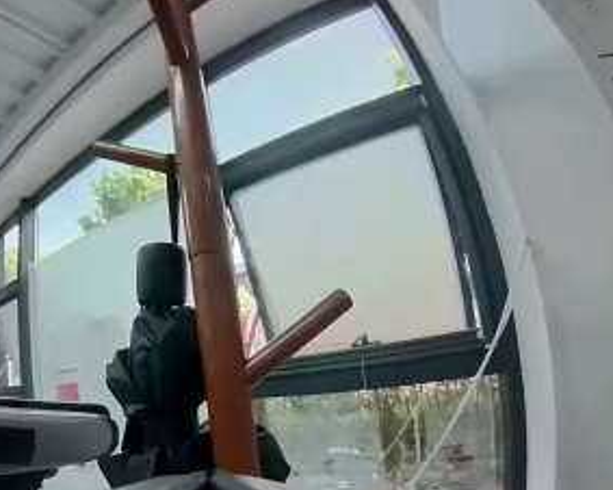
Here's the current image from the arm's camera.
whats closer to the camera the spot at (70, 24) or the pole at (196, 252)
The pole at (196, 252), I think.
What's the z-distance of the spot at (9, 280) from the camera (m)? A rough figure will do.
Estimated at 2.0 m.
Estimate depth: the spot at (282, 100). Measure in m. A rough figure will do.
1.4 m from the camera.
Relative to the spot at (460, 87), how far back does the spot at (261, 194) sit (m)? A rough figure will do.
By about 0.5 m.
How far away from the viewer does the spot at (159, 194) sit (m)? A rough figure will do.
Roughly 1.5 m.
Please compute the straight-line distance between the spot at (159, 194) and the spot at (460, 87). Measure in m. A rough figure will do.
Estimated: 1.3 m.
